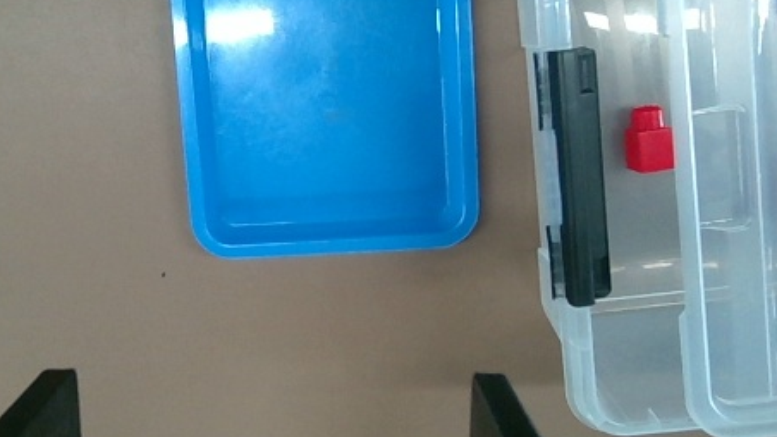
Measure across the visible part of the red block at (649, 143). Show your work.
True size ≈ 5.9 cm
Edges: (649, 105), (649, 172)
Size in the image = 172 - 105 = 67 px
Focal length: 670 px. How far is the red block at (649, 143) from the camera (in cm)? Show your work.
Distance from the camera = focal length * true size / size in the image = 670 * 5.9 / 67 = 59.0 cm
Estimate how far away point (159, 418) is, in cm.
67.3
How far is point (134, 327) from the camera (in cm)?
66.1
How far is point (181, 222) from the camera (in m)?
0.64
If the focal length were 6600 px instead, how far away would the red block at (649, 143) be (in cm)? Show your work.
Distance from the camera = focal length * true size / size in the image = 6600 * 5.9 / 67 = 581.2 cm
